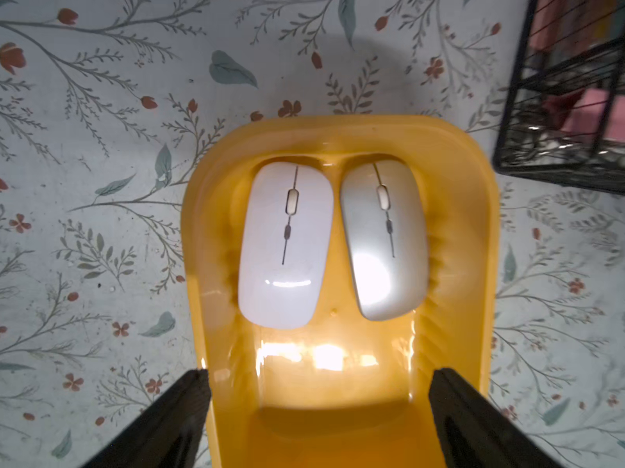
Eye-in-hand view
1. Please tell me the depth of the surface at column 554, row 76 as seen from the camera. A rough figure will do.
I'd say 17 centimetres.
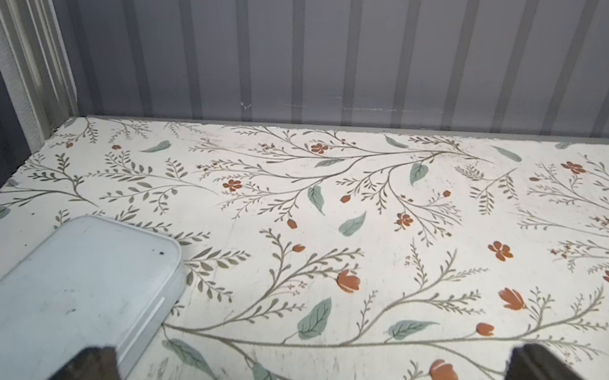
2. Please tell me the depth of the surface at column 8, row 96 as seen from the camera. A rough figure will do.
I'd say 40 centimetres.
